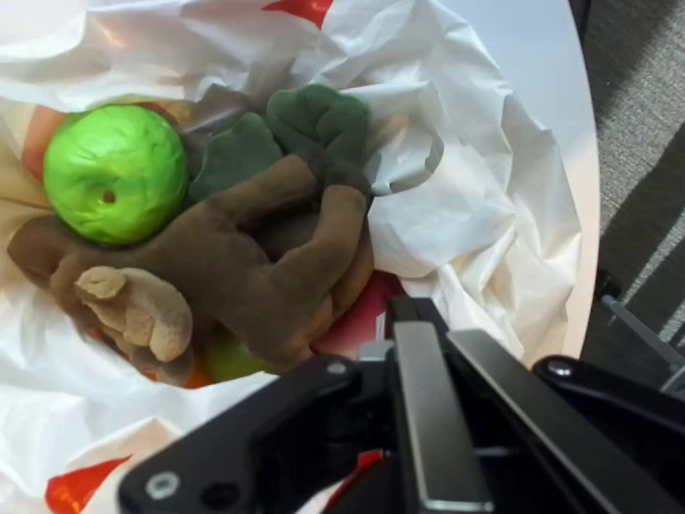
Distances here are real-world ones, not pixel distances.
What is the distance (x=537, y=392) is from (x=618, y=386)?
24 mm

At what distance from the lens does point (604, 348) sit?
133.7 centimetres

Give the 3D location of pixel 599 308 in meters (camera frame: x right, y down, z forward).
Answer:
(0.615, 0.123, 1.290)

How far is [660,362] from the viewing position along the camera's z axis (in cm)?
136.0

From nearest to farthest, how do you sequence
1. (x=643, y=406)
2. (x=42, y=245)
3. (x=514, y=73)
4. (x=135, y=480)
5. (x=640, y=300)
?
(x=135, y=480)
(x=643, y=406)
(x=42, y=245)
(x=514, y=73)
(x=640, y=300)

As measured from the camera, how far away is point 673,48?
1090 millimetres

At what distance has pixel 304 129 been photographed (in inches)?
10.71

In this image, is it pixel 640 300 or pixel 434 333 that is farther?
pixel 640 300

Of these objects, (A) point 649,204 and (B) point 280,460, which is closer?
(B) point 280,460

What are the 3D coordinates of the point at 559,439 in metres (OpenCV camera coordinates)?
(0.036, 0.031, 0.089)

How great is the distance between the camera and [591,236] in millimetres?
401

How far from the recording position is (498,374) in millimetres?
112

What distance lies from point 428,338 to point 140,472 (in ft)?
0.247

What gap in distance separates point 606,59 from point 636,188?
29.4cm

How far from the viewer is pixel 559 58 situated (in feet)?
1.135

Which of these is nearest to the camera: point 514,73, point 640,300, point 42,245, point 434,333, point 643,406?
point 643,406

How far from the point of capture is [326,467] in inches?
4.62

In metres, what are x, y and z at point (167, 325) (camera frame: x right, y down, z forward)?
(-0.079, 0.031, 0.233)

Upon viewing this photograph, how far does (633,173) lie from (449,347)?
1228mm

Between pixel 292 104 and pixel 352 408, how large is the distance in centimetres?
19.1

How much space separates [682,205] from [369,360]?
4.394 feet

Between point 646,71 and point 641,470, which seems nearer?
point 641,470

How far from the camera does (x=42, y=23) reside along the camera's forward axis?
298 millimetres
